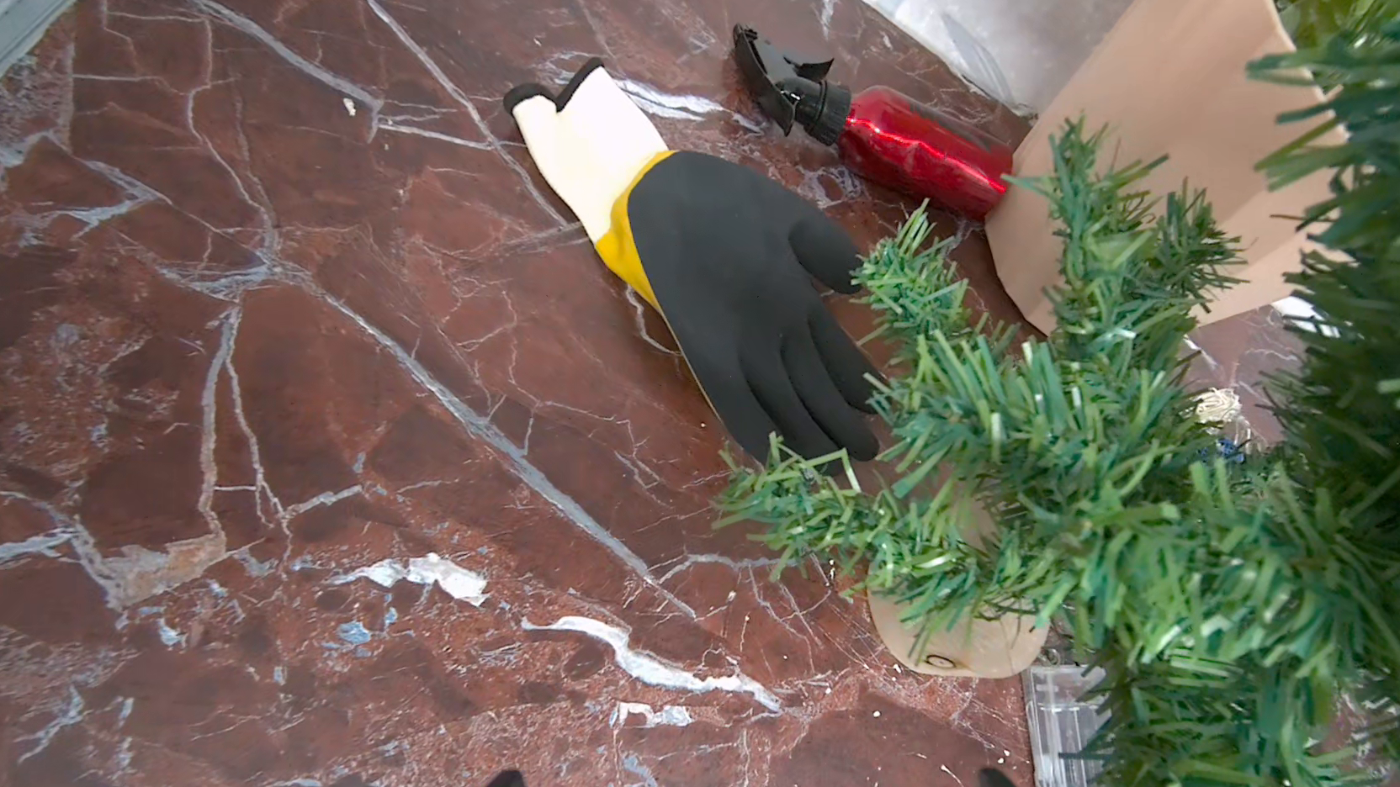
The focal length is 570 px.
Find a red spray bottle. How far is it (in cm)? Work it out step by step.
Pixel: (904, 146)
Endpoints: (738, 65), (1003, 192)
Apparent size = √((1003 - 738)² + (192 - 65)²) = 294 px
Actual size ≈ 19.1 cm
Depth = focal length × actual size / apparent size = 570 × 19.1 / 294 = 37.0 cm
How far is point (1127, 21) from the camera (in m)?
0.309
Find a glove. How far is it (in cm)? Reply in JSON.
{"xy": [702, 234], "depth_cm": 28.9}
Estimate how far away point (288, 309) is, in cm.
23.8
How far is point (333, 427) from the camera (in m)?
0.235
